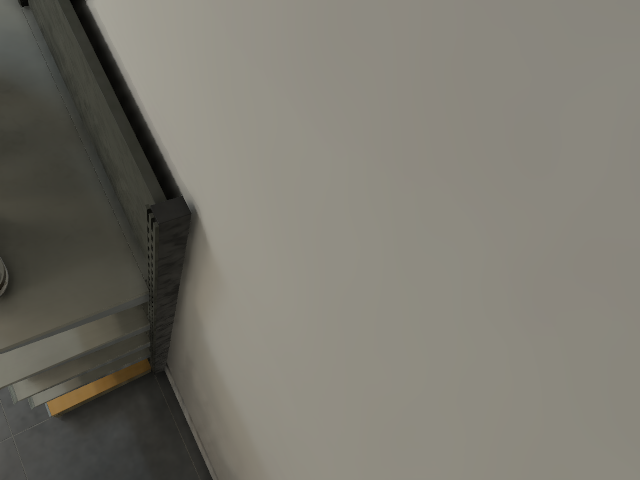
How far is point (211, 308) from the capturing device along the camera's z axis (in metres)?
0.832

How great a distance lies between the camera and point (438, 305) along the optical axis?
28.1cm

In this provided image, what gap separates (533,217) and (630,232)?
0.132 feet

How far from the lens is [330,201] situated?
1.133 feet

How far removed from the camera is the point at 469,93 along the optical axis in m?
0.208

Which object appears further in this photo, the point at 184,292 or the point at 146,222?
the point at 184,292

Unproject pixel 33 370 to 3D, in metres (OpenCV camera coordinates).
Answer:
(-0.717, 0.326, 1.081)

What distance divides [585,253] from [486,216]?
5.0 centimetres

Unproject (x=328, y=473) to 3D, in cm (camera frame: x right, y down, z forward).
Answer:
(1.2, 31.8, 58.8)

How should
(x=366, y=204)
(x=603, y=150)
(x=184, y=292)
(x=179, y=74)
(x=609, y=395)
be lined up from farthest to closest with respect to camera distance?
(x=184, y=292) → (x=179, y=74) → (x=366, y=204) → (x=609, y=395) → (x=603, y=150)

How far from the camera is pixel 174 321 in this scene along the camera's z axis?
1.310 meters

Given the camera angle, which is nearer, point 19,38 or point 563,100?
point 563,100

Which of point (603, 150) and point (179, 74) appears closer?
point (603, 150)

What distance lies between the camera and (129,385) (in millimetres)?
1975

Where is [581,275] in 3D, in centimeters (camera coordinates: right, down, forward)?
(11.7, 1.6, 19.3)

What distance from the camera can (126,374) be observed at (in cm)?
187.8

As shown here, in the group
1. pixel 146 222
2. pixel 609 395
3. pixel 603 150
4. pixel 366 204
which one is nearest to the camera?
pixel 603 150

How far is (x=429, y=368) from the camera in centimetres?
31.3

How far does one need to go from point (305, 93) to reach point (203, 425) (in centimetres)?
159.4

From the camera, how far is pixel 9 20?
112.1 centimetres

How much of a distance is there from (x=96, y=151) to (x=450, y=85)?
40.99 inches

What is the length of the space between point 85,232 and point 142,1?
1.925 feet

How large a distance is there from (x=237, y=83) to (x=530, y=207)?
0.994 ft
